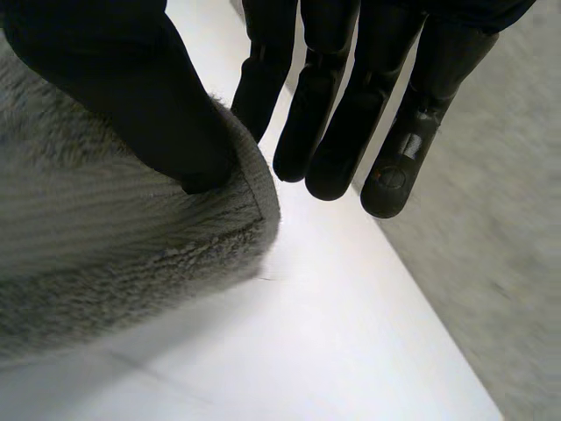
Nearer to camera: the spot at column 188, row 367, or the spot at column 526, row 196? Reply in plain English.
It's the spot at column 188, row 367.
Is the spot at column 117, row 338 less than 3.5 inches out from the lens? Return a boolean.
False
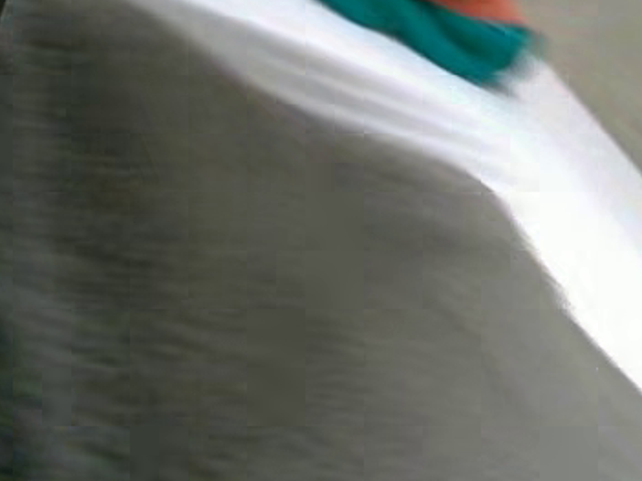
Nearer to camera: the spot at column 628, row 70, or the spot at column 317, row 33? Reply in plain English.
It's the spot at column 317, row 33.
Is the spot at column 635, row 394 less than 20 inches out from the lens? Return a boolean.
True
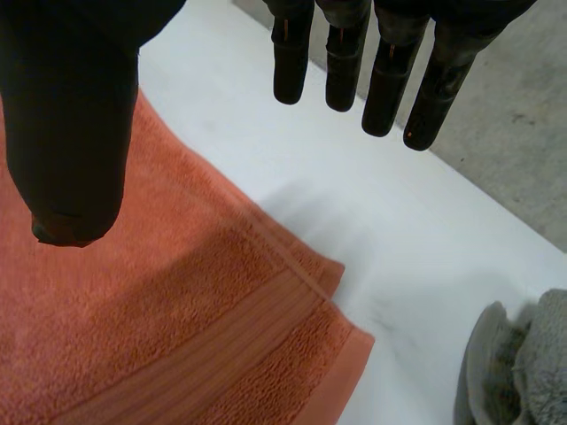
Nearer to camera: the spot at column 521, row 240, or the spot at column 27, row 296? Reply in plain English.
It's the spot at column 27, row 296.
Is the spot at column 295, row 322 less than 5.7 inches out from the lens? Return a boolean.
False
